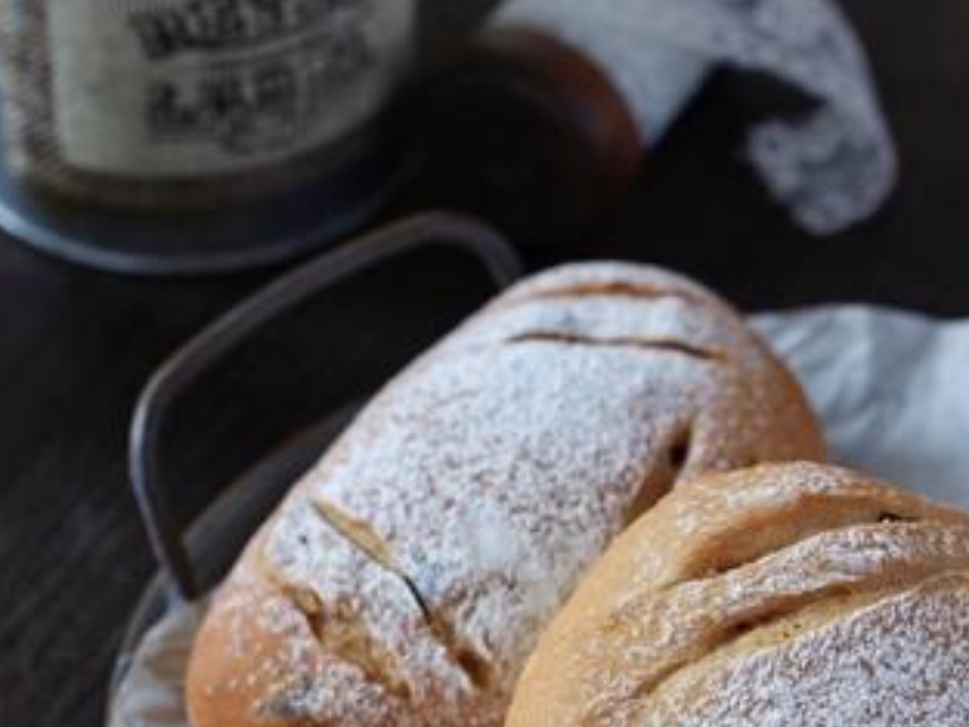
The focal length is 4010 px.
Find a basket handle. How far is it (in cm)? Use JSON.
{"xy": [252, 323], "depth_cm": 87.5}
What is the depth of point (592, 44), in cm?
97.0
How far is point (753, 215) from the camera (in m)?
1.002
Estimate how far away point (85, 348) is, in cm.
96.3
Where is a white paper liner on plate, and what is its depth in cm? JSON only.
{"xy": [890, 419], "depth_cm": 92.3}
